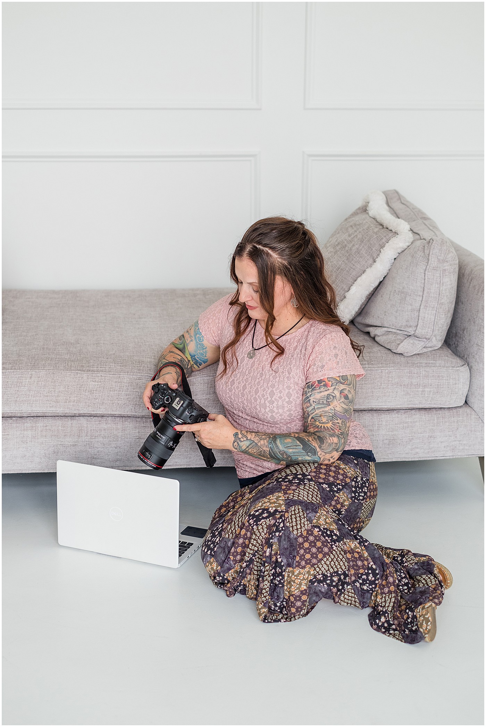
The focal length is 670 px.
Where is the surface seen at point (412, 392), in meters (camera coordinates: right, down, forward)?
(0.52, 0.09, 2.06)

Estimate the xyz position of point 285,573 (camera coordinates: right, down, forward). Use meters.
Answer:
(0.10, 0.47, 1.51)

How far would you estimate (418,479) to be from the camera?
7.60 ft

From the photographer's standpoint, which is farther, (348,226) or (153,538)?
(348,226)

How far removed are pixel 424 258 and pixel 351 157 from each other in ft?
3.74

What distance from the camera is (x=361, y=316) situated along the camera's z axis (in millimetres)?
2311

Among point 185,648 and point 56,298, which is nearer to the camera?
point 185,648

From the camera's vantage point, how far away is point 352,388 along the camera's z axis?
1.65 metres

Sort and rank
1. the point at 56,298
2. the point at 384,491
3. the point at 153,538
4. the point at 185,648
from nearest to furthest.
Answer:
the point at 185,648
the point at 153,538
the point at 384,491
the point at 56,298

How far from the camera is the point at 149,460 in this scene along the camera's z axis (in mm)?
1729

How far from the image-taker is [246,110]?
2943 millimetres

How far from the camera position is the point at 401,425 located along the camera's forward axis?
208cm

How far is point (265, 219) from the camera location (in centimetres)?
167

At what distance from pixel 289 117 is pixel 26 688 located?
8.11 feet

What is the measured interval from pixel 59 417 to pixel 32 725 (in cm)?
92

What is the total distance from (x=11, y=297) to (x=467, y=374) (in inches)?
70.2

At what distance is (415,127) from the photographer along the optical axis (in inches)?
119

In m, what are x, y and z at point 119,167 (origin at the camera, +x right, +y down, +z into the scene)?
(-0.55, -0.87, 2.96)

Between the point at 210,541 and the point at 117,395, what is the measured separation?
1.82 feet

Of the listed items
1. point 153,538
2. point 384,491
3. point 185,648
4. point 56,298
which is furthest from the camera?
point 56,298

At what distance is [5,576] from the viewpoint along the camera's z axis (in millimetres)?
1700

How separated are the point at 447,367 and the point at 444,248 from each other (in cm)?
37

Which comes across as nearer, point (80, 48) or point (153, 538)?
point (153, 538)
